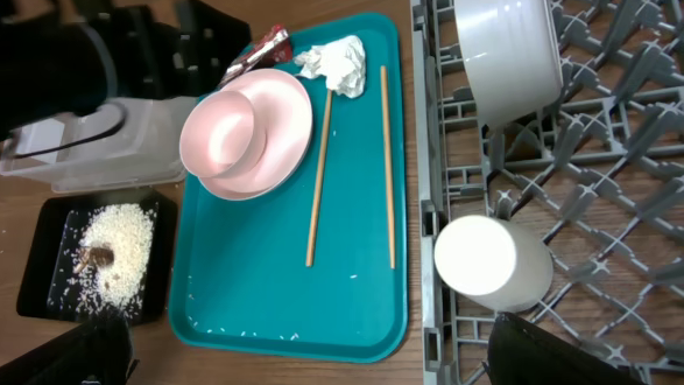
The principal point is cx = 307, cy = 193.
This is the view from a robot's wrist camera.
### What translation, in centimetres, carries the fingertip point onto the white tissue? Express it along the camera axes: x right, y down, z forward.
3.4, -19.3, 35.5

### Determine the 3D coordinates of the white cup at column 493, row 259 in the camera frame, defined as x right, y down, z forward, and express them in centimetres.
12.6, 4.5, 25.6

